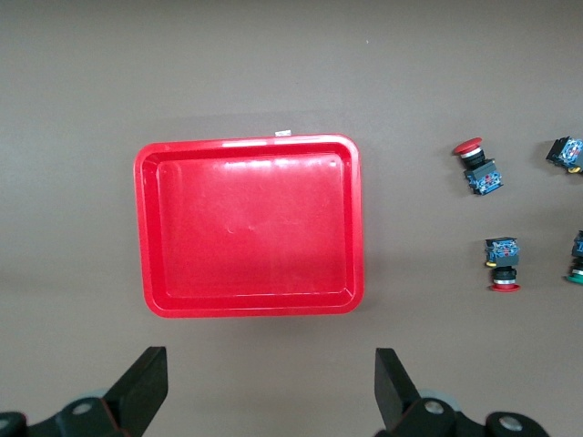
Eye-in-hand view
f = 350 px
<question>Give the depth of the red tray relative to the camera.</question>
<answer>54 centimetres, roughly.</answer>
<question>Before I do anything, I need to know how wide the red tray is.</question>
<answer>About 33 centimetres, judging by the image.</answer>
